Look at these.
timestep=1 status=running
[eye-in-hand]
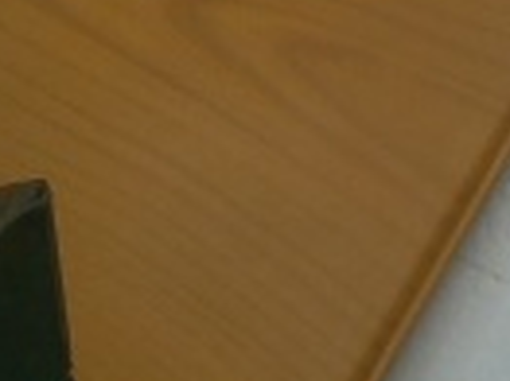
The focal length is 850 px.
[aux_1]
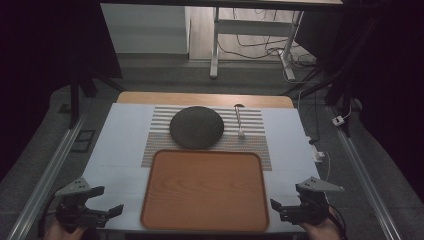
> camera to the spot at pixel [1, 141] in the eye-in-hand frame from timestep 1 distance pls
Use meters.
0.244 metres.
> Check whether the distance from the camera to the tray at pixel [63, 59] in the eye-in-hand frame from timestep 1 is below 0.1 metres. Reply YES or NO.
NO.
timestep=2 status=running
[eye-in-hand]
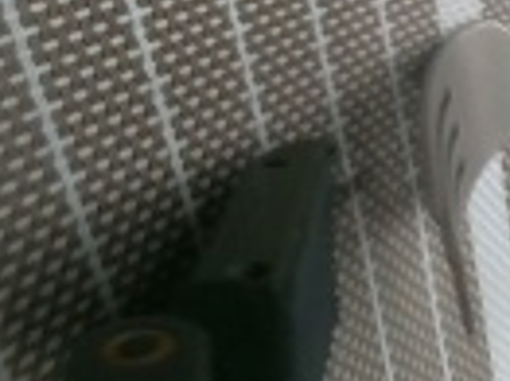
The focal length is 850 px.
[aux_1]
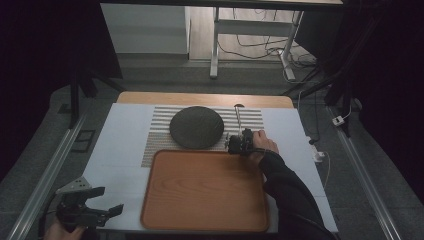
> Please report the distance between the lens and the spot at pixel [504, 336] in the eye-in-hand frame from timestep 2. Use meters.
0.148 metres.
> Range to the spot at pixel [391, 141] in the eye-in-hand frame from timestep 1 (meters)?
0.212 metres.
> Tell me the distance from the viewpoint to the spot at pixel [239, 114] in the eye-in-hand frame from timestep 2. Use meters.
0.100 metres.
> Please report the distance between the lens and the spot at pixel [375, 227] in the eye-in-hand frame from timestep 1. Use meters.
0.202 metres.
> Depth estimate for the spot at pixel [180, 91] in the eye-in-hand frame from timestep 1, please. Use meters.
0.237 metres.
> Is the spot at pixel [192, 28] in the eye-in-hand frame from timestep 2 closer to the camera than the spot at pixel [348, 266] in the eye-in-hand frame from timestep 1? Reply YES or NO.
YES.
